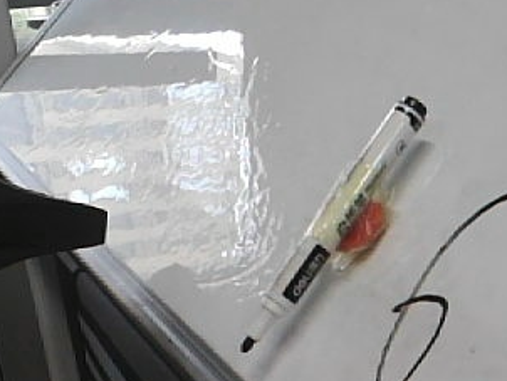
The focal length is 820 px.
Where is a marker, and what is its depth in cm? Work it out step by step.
Position in the image: (388, 143)
Edges: (242, 351), (417, 100)
Size in pixels = √((417 - 242)² + (351 - 100)²) = 306 px
Physical size ≈ 14.4 cm
Depth = focal length × physical size / size in pixels = 820 × 14.4 / 306 = 38.6 cm
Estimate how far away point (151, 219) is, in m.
0.55
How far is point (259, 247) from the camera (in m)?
0.45
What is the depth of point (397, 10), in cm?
48.2
